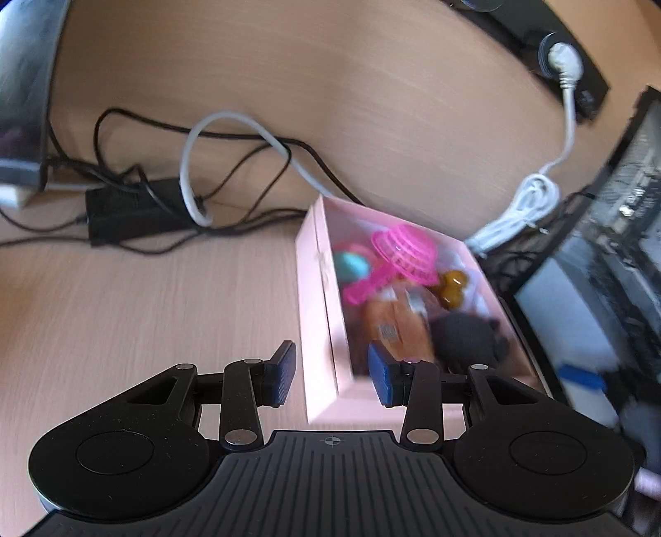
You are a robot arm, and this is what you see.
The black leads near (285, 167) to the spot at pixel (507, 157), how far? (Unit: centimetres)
28.5
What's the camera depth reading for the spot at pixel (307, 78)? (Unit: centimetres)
25.2
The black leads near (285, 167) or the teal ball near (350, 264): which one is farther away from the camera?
black leads
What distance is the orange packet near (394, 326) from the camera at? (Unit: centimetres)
22.2
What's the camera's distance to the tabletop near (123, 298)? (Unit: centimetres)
20.2
